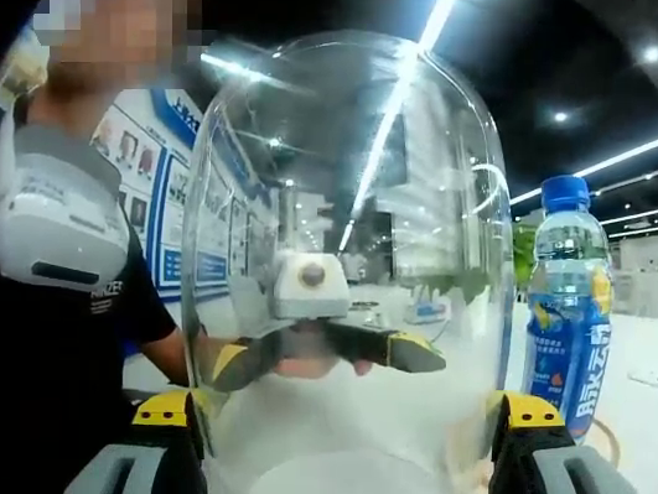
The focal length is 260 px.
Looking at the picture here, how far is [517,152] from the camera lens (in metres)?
2.81

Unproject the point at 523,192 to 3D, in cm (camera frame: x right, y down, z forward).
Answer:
(338.0, -104.6, 362.6)

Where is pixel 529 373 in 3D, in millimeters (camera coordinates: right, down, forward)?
(136, 84, 124)

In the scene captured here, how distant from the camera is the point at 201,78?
2.06m

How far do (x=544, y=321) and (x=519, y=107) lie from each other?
3249mm

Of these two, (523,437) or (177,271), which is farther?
(177,271)

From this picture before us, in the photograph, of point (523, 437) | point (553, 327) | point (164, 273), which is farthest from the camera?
point (164, 273)

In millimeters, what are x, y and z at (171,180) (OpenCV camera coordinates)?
(-1321, -581, 1868)

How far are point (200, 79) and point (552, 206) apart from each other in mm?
2963

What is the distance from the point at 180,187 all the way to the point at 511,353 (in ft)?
8.05

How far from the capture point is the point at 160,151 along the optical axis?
165.0 cm

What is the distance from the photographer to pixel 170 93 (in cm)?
161.4

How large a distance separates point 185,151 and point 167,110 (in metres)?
0.47

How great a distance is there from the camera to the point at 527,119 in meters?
2.19

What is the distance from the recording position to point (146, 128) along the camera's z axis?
1419 millimetres

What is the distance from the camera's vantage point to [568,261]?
10.9 centimetres

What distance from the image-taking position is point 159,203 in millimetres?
1714

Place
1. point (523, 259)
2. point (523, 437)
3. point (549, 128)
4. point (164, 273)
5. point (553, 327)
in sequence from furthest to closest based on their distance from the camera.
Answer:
point (549, 128), point (164, 273), point (523, 259), point (553, 327), point (523, 437)

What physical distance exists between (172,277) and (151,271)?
31.0 centimetres

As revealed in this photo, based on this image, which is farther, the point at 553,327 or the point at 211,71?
the point at 211,71

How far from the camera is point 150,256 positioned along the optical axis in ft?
5.27

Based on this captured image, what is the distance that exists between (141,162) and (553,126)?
415.2 centimetres

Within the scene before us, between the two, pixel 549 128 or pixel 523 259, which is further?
pixel 549 128
